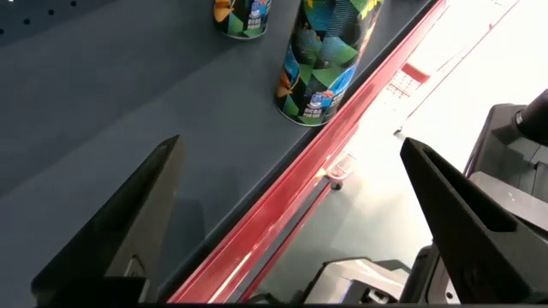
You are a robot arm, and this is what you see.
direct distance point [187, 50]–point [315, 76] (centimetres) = 16.2
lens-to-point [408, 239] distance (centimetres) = 125.6
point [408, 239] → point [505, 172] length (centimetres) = 90.5
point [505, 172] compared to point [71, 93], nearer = point [71, 93]
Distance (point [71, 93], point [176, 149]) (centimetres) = 21.6
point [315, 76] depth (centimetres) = 23.2
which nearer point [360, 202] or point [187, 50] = point [187, 50]
